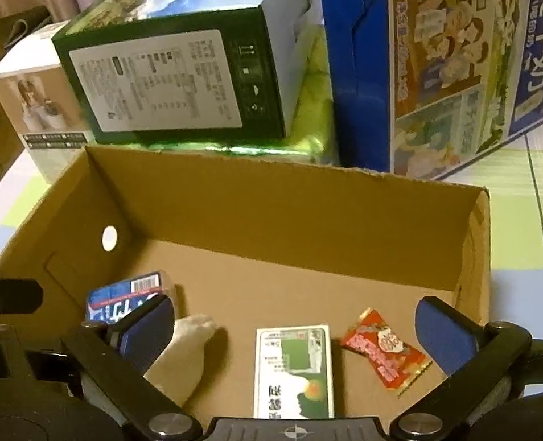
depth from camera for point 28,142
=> 48.5 centimetres.
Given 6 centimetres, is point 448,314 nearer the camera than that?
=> No.
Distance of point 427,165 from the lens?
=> 40.5 centimetres.
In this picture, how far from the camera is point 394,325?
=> 33.8 centimetres.
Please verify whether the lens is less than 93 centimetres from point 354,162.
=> Yes.
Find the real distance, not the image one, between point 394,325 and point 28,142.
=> 48.3 centimetres.
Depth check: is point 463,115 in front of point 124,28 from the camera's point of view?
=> No.
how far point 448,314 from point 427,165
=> 32.6 centimetres.
